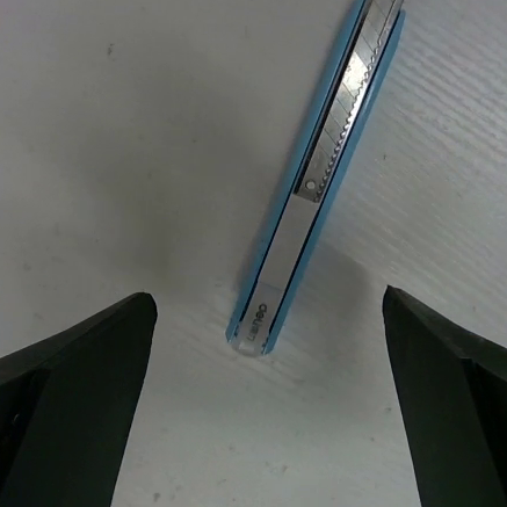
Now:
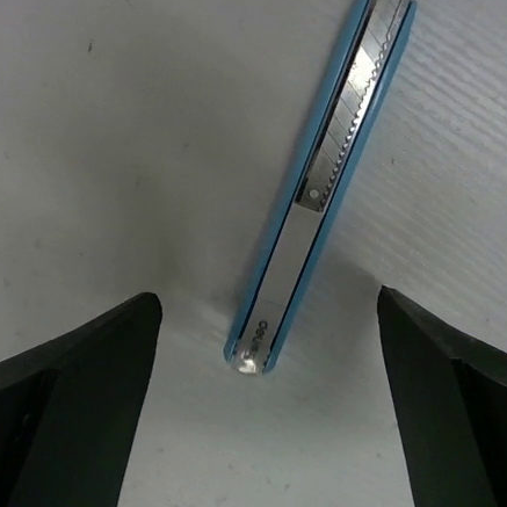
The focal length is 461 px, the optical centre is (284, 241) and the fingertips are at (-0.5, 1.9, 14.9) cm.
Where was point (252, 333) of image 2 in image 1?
[252, 316]
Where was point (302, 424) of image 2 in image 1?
[299, 406]
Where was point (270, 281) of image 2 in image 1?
[270, 266]
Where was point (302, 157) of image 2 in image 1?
[299, 152]
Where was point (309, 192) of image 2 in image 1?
[306, 183]
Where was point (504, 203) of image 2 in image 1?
[488, 197]
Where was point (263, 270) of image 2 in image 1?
[263, 256]
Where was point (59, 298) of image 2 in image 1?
[72, 285]
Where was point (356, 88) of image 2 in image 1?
[350, 89]
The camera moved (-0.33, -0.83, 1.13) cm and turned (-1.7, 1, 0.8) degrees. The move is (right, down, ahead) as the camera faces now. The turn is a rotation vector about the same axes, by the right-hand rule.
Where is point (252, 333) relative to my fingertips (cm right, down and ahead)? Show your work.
In image 1: (252, 316)
Lens distortion: small
Corrected for the turn = (252, 316) rotated by (1.7, -1, -0.8) degrees = (245, 303)
Shift in y = 303 - 333 = -30 px
Pixels from centre = 303 - 241 = 62 px
Depth = (focal length · move down - pixels from centre · move ahead) / shift = (461 · (-0.83) - 62 · 1.13) / (-30) = (-382.63 - 70.06) / (-30) = -452.69 / (-30) = 15.1 cm
Right of the camera = (x - centre x) · depth / focal length = (252 - 284) · 15.1 / 461 = -1.0 cm
Down from the camera = (y - centre y) · depth / focal length = (333 - 241) · 15.1 / 461 = 3.0 cm
From the fingertips = (right, down, depth) - fingertips = (-1.0, 3.0, 15.1) - (-0.5, 1.9, 14.9) = (-0.5, 1.1, 0.2) cm
If I closed now, would that point be between the fingertips? yes
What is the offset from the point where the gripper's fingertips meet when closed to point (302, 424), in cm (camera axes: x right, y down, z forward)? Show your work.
In image 1: (299, 406)
Lens distortion: small
Corrected for the turn = (299, 406) rotated by (1.7, -1, -0.8) degrees = (293, 390)
Shift in y = 390 - 424 = -34 px
Pixels from centre = 390 - 241 = 149 px
Depth = (focal length · move down - pixels from centre · move ahead) / shift = (461 · (-0.83) - 149 · 1.13) / (-34) = (-382.63 - 168.37) / (-34) = -551 / (-34) = 16.2 cm
Right of the camera = (x - centre x) · depth / focal length = (302 - 284) · 16.2 / 461 = 0.6 cm
Down from the camera = (y - centre y) · depth / focal length = (424 - 241) · 16.2 / 461 = 6.4 cm
From the fingertips = (right, down, depth) - fingertips = (0.6, 6.4, 16.2) - (-0.5, 1.9, 14.9) = (1.1, 4.5, 1.3) cm
If I closed now, would that point be between the fingertips? no
